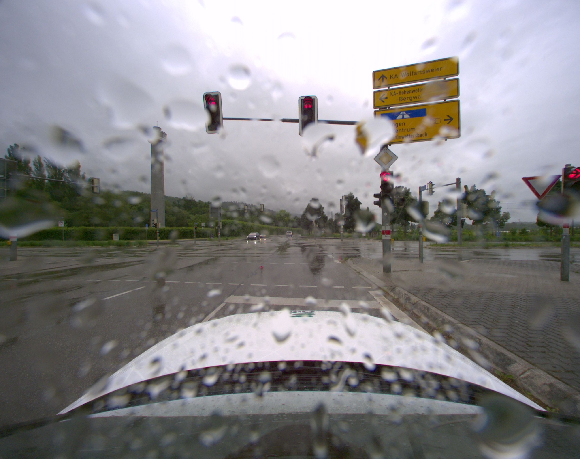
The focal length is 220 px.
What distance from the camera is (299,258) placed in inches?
463

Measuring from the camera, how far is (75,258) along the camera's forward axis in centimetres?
1400

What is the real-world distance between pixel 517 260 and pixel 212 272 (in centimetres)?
1271

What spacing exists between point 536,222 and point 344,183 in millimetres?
63114

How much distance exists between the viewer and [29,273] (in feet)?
29.9

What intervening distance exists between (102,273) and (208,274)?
444cm

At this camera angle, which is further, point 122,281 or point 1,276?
point 1,276

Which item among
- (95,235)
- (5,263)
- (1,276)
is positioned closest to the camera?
(1,276)

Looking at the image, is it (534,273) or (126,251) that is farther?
(126,251)

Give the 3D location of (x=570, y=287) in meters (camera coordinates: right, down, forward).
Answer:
(7.14, 1.51, 5.60)

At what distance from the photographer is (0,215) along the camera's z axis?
12.8 meters

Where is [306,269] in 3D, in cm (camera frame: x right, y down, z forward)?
(47, 155, 831)

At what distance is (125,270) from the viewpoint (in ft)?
28.8

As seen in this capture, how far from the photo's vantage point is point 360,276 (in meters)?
6.79

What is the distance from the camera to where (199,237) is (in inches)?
2102

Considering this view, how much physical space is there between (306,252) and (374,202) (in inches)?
1806

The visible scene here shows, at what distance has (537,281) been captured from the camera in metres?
6.26

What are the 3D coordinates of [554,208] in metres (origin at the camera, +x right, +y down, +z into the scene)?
(39.16, -2.98, 32.63)

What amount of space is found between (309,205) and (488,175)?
48.4 meters

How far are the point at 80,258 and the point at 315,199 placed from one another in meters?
46.0

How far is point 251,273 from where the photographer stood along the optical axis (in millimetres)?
7666

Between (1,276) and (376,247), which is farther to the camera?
(1,276)

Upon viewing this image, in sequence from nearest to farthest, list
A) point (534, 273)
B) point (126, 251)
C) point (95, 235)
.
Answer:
point (534, 273) < point (126, 251) < point (95, 235)
